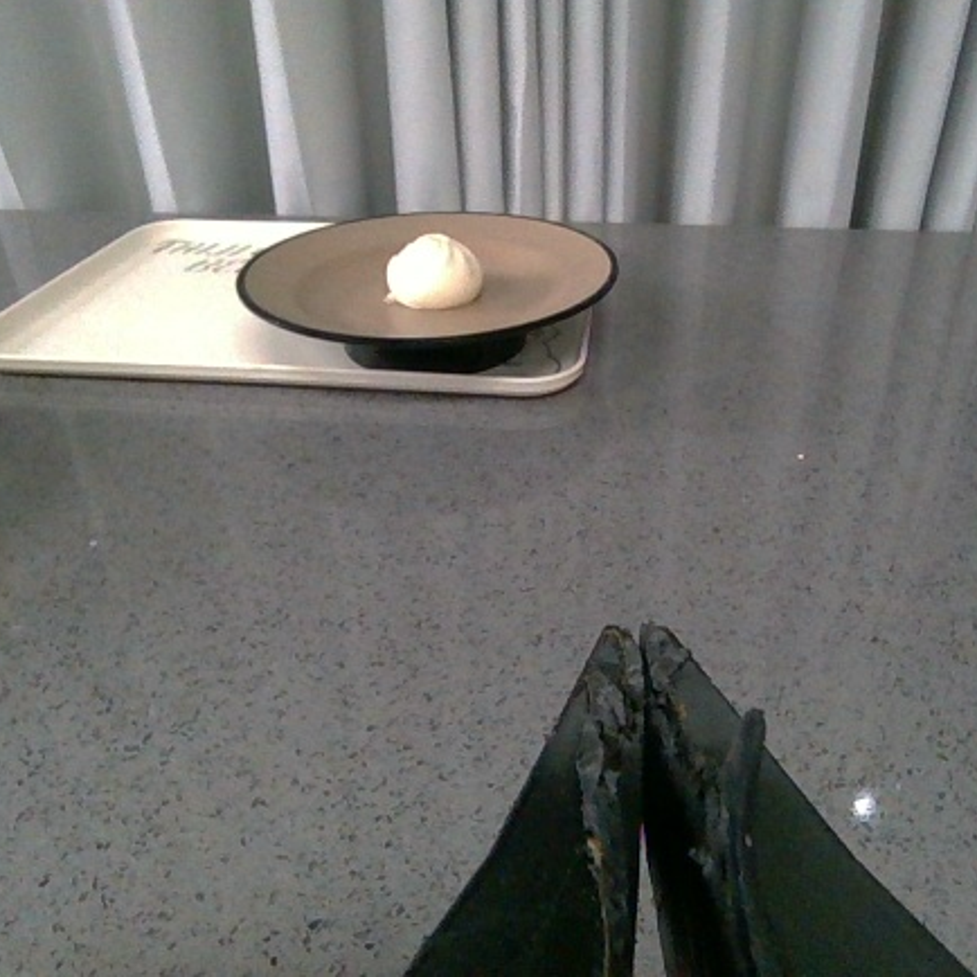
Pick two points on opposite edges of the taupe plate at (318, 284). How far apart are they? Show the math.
True size ≈ 21.7 cm
Opposite edges: (237, 282), (613, 282)
Size in the image = 613 − 237 = 376 px
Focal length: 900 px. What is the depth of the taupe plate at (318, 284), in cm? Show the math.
Distance = focal length × true size ÷ size in the image = 900 × 21.7 ÷ 376 = 51.9 cm
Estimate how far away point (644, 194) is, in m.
0.798
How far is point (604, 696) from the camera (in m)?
0.084
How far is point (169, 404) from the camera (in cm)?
49.9
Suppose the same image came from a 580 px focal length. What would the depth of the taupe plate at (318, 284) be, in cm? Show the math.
Distance = focal length × true size ÷ size in the image = 580 × 21.7 ÷ 376 = 33.5 cm
